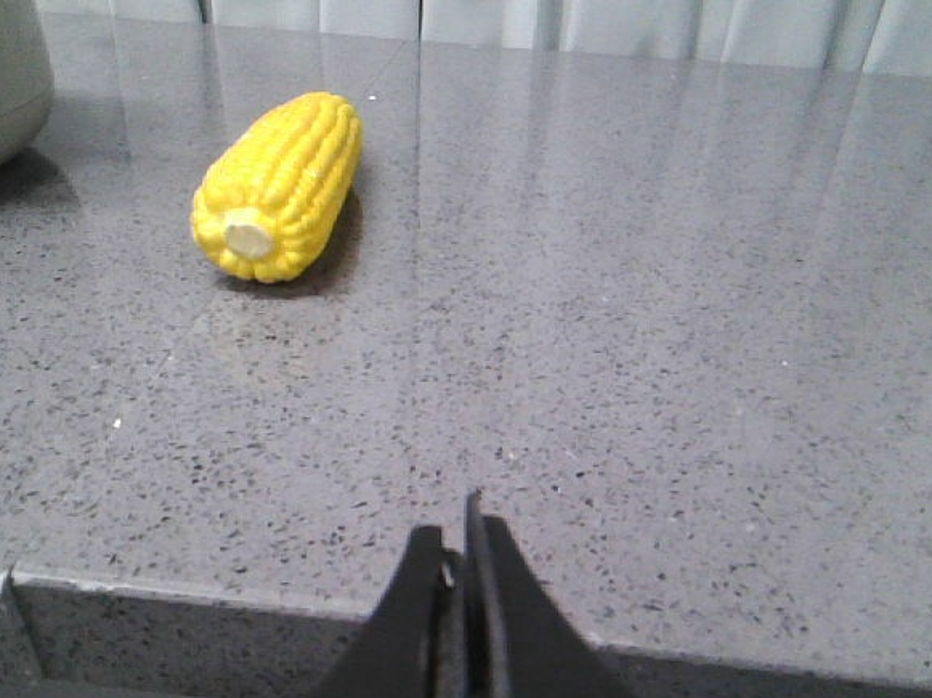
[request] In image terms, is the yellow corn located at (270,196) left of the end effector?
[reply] Yes.
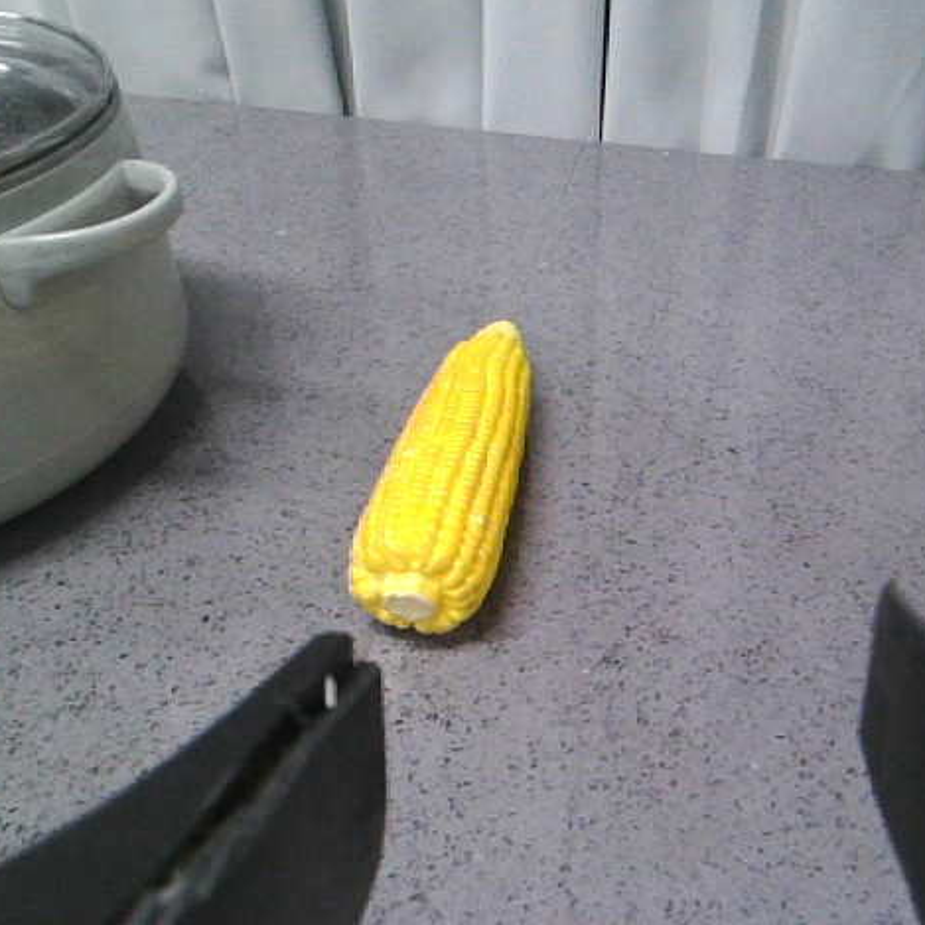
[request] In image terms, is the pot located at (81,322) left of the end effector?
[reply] Yes.
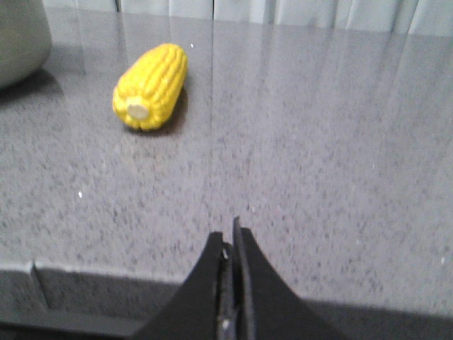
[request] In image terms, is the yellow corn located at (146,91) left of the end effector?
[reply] Yes.
